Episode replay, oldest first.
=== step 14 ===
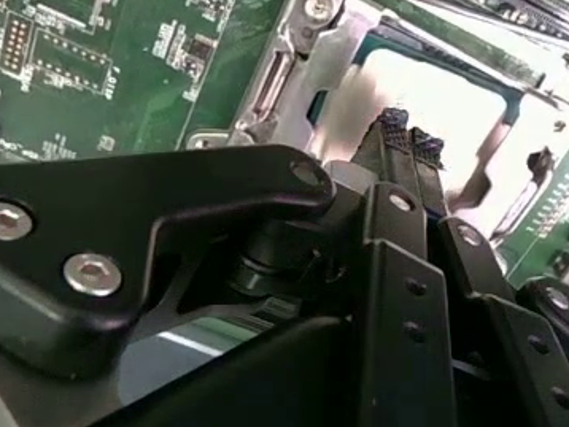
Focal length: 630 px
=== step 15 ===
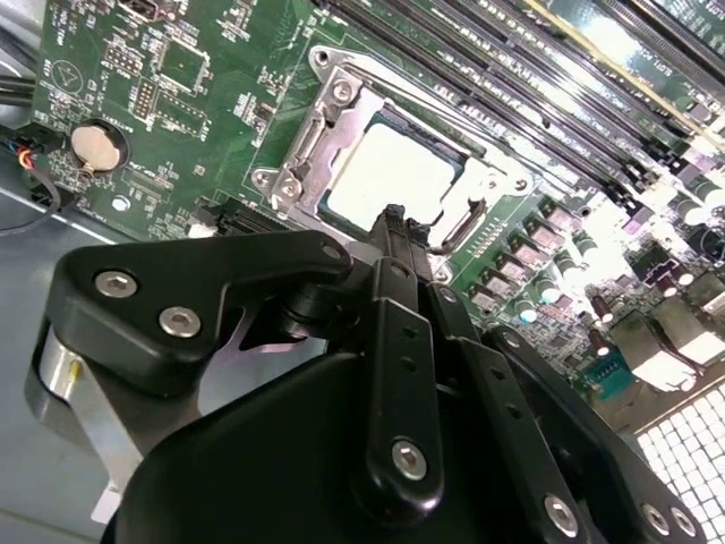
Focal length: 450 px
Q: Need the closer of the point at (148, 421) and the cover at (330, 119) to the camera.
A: The point at (148, 421), by the look of it.
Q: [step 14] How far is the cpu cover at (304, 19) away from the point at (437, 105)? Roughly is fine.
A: 39 millimeters or so.
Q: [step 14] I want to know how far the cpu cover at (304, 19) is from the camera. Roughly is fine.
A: I'd estimate 152 millimeters.
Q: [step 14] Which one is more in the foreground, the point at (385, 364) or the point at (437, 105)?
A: Looks like the point at (385, 364).
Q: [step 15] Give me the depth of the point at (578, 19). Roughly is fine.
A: That's 149 millimeters.
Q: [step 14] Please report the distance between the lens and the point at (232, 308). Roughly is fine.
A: Estimated at 106 millimeters.
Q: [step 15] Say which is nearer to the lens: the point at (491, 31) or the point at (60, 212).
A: The point at (491, 31), I think.
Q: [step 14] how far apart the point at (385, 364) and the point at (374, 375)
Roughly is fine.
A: I'd say 3 millimeters.
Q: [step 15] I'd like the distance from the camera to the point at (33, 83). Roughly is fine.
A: Roughly 191 millimeters.
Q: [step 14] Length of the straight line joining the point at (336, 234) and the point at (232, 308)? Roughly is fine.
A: Roughly 22 millimeters in a straight line.
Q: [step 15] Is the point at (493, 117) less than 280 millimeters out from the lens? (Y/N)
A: Y
